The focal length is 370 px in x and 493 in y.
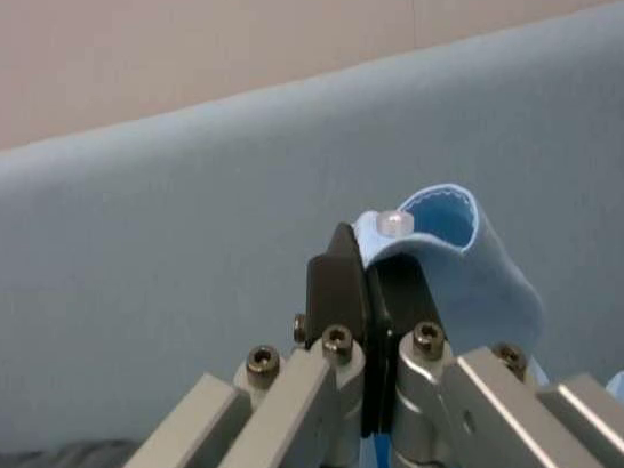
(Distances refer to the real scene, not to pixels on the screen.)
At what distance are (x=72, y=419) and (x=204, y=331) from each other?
0.27 m

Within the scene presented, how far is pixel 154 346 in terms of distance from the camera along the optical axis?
54.3 cm

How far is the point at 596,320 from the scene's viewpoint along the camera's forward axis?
18.12 inches

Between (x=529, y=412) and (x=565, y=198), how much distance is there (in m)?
0.46

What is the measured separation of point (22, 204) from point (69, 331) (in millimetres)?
150

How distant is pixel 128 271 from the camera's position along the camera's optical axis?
524 millimetres

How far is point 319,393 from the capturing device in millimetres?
77

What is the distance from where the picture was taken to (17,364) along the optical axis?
58.1cm

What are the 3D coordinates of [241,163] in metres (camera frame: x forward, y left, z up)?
(0.477, 0.090, 0.067)

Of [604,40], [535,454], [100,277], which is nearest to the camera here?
[535,454]

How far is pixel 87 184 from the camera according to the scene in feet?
1.66

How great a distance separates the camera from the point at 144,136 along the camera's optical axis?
0.51 meters

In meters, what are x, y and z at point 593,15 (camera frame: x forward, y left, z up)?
(0.436, -0.334, 0.194)

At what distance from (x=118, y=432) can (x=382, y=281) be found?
24.22 inches

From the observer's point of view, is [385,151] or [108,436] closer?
[385,151]

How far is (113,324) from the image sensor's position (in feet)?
1.79

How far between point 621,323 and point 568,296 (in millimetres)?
73

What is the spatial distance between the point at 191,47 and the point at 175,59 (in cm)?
3.0

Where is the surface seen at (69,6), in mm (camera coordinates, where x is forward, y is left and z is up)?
(569, 366, 257)

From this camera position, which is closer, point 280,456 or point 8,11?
point 280,456

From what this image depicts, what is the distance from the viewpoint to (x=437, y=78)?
0.44 metres

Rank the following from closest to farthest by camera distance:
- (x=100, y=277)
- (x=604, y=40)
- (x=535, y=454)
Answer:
(x=535, y=454), (x=604, y=40), (x=100, y=277)

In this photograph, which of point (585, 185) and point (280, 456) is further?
point (585, 185)
